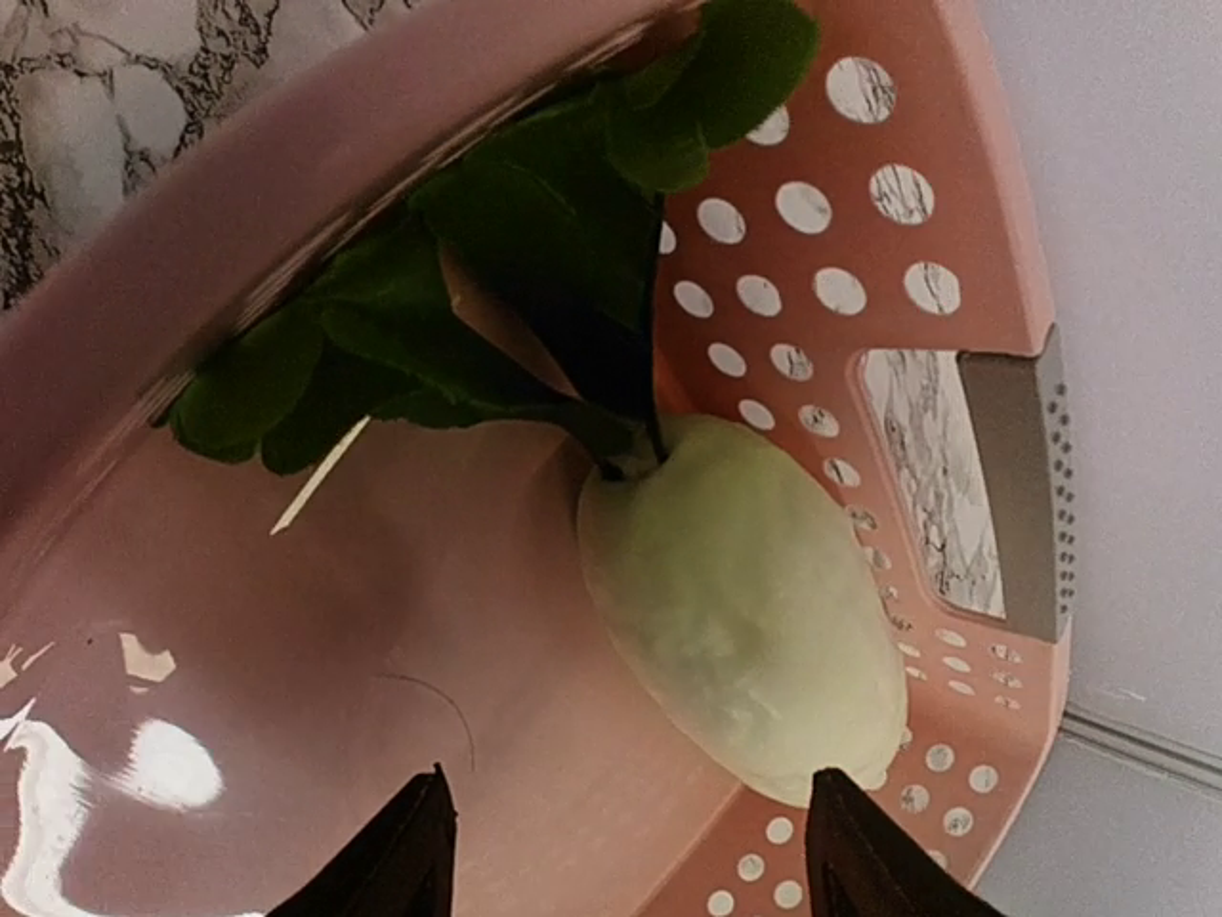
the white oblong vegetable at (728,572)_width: 5 cm
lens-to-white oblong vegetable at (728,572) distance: 11 cm
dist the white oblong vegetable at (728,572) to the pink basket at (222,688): 9 cm
